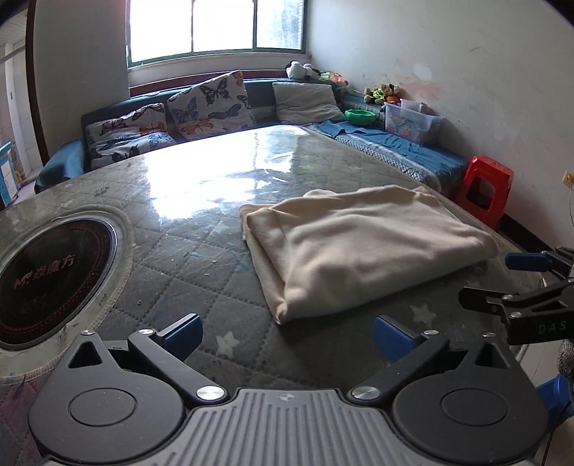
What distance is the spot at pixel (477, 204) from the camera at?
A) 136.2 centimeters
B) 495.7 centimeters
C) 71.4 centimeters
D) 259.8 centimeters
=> A
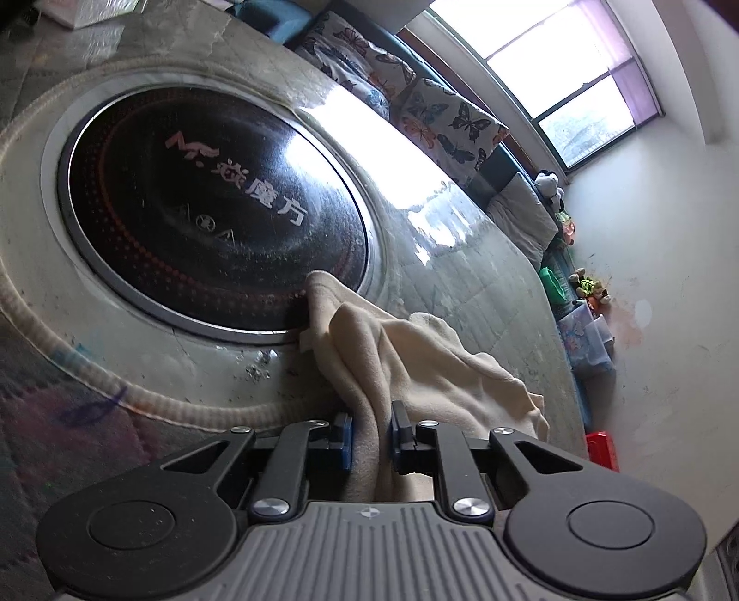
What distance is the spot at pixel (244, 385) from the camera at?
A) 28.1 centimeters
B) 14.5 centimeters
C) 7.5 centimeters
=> B
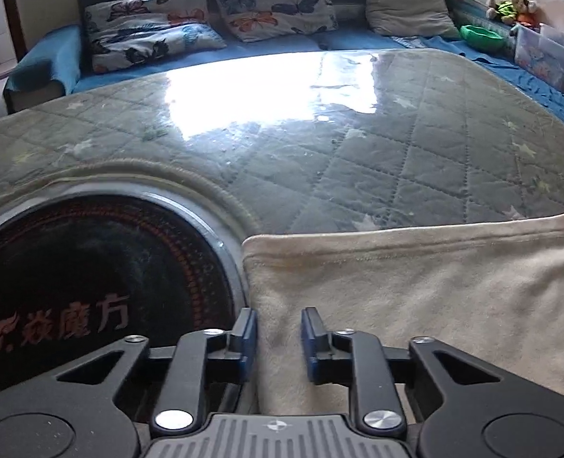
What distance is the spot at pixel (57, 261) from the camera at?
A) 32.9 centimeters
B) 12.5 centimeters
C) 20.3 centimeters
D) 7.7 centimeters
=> C
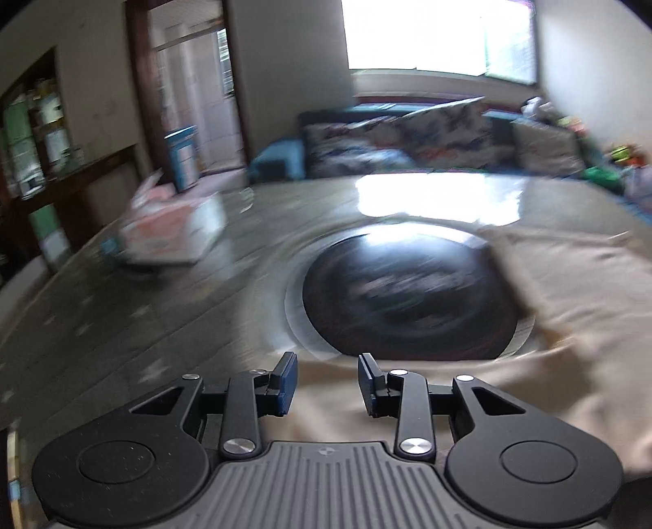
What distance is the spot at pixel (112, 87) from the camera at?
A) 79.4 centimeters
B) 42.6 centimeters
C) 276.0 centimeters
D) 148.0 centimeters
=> D
